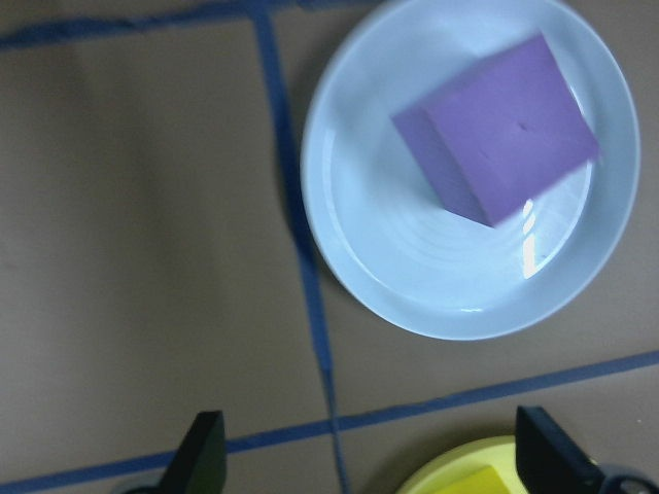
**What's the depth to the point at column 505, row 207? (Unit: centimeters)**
21.1 centimeters.

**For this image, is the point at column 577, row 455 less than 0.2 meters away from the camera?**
Yes.

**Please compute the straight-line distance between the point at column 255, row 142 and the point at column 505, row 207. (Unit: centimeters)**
13.2 centimeters.

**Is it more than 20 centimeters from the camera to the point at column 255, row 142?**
Yes.

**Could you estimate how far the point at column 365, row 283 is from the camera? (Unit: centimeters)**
27.1 centimeters.

